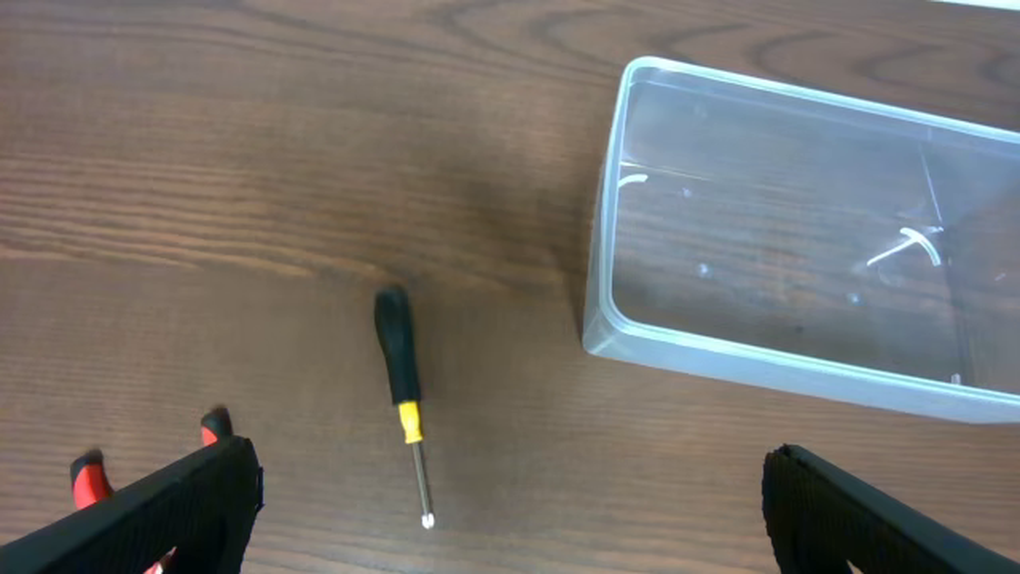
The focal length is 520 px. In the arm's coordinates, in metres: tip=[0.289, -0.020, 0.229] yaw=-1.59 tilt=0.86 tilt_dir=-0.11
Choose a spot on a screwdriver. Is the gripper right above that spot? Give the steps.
Screwdriver: at (396, 365)
Spot straight below the gripper: (466, 495)
Offset right in the picture: about -0.048 m
Offset up in the picture: about 0.075 m
Picture right, in the arm's axes = (cos(yaw), sin(yaw)) = (cos(-1.59), sin(-1.59)) = (-0.019, -1.000)
Picture up, in the arm's axes = (-sin(yaw), cos(yaw)) = (1.000, -0.019)
Move = offset right * picture right + offset up * picture up = -0.048 * (-0.019, -1.000) + 0.075 * (1.000, -0.019) = (0.076, 0.047) m
New position = tip + move = (0.289, -0.020) + (0.076, 0.047) = (0.365, 0.027) m
Length of the move = sqrt(0.076^2 + 0.047^2) = 0.089 m
Lined up (within 0.02 m)? 0.089 >= 0.02, so no
